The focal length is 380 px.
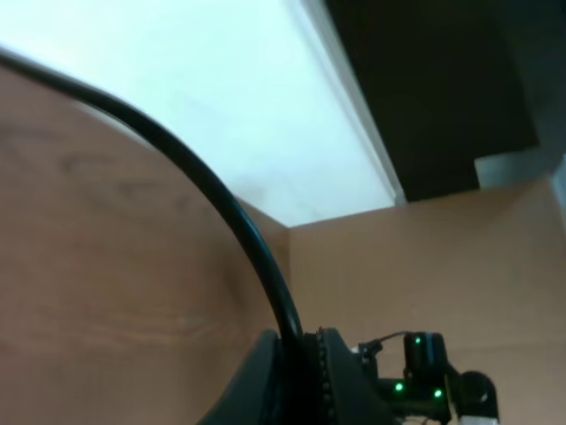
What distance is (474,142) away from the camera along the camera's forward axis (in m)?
0.848

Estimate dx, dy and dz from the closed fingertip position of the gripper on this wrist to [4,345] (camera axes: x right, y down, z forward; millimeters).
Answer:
(-311, 113, 337)

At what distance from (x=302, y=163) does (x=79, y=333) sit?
0.513 metres

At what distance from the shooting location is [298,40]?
49.8 cm

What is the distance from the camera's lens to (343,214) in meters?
1.174

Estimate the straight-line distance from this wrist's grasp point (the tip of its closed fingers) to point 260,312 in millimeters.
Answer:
919

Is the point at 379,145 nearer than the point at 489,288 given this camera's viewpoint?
Yes

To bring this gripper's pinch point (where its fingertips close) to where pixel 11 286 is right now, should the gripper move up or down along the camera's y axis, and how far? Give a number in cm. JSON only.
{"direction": "down", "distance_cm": 5.1}

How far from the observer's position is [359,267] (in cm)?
113.4

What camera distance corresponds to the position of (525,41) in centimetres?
56.5

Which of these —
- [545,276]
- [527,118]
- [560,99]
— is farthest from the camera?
[545,276]

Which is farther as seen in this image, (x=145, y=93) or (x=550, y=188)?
(x=550, y=188)

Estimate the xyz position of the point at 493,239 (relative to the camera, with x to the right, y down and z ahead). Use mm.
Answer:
(571, 72, 1011)

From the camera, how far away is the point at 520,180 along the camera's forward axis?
1038 millimetres

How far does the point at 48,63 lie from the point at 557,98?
86.4 centimetres

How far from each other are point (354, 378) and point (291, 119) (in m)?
0.628

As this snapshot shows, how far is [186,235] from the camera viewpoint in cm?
77.0

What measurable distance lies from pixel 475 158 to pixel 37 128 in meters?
0.888

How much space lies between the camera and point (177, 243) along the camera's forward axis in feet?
2.424

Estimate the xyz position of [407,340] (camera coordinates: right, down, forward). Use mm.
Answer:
(209, 215, 633)

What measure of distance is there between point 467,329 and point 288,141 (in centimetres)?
68.7

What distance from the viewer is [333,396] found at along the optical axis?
0.063 m

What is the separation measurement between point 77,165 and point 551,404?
3.599 ft

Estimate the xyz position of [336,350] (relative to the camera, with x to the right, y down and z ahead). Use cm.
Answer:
(1.1, 2.8, 7.8)

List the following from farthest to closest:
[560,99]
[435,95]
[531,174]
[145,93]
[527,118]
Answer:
[531,174] → [527,118] → [560,99] → [435,95] → [145,93]

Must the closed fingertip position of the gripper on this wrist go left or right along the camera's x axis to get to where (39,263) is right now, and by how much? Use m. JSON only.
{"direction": "left", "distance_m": 0.305}
